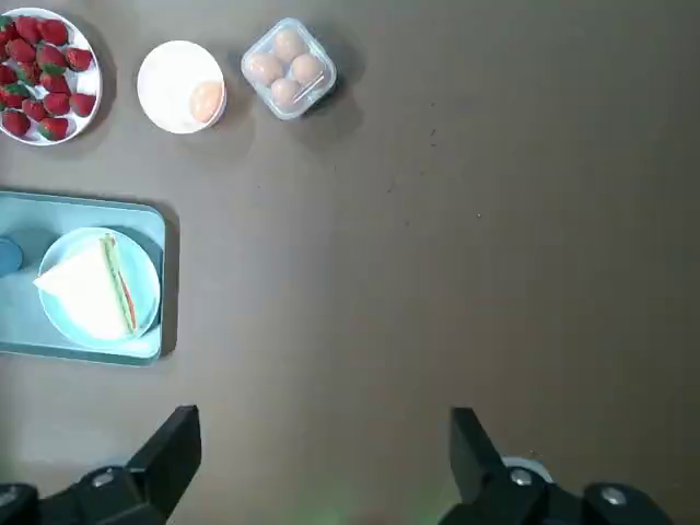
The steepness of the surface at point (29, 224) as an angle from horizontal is 0°.
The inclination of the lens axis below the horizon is 82°.
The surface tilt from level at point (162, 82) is 25°.
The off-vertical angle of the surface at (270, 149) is 90°.
